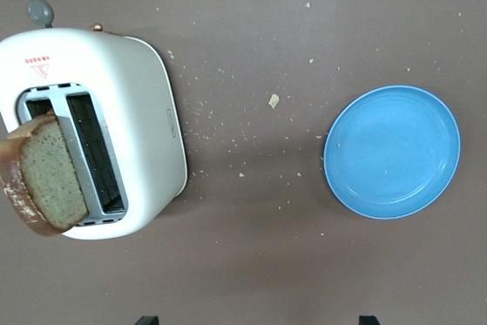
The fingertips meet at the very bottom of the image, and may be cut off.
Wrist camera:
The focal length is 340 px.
* **the slice at x=37, y=172 distance along gripper axis:** 14.5 cm
* **the toaster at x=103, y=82 vs the plate at x=392, y=152 gripper proximity:** the toaster
* **Vertical direction from the gripper's centerline to the slice at x=37, y=172 in wrist view:** up
* **sideways offset of the slice at x=37, y=172 from fingertips:** 21.1 cm left
